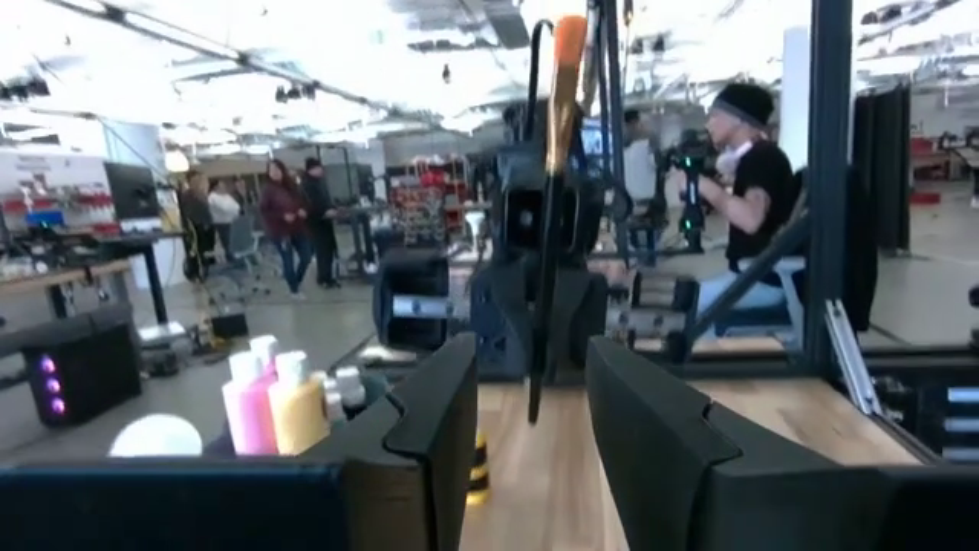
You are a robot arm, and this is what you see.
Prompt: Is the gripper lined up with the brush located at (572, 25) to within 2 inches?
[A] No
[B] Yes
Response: A

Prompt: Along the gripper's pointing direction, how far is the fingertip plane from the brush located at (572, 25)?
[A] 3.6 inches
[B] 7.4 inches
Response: A

